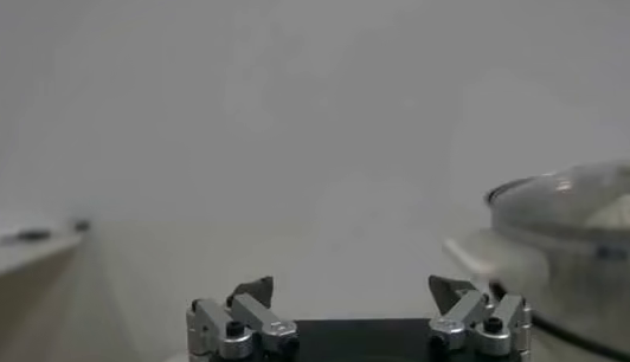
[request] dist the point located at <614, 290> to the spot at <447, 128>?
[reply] 40.1 centimetres
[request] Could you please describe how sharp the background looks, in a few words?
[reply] Blurry and out of focus
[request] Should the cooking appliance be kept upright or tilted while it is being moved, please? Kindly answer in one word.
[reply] Upright
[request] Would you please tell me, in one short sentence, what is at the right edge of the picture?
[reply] It is a pale, pot-like appliance with a clear lid.
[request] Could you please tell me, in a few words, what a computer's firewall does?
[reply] Blocks unwanted network traffic
